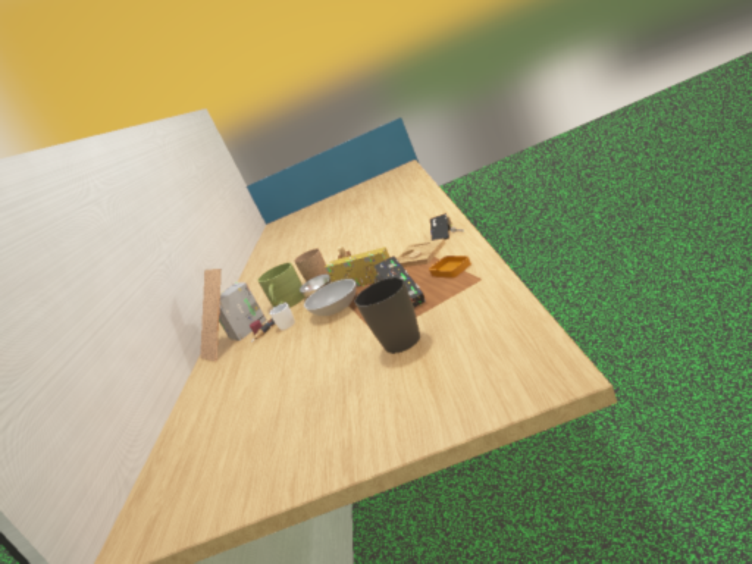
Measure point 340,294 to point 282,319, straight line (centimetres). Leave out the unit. 14.5
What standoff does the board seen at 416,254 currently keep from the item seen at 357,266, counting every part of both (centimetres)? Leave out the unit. 2.3
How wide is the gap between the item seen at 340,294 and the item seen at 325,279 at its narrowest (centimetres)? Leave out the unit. 3.6
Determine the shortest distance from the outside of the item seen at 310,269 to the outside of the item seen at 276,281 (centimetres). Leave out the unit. 2.5
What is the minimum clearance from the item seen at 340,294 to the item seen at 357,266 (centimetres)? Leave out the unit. 2.8
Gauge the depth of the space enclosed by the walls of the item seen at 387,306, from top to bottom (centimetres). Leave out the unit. 10.3
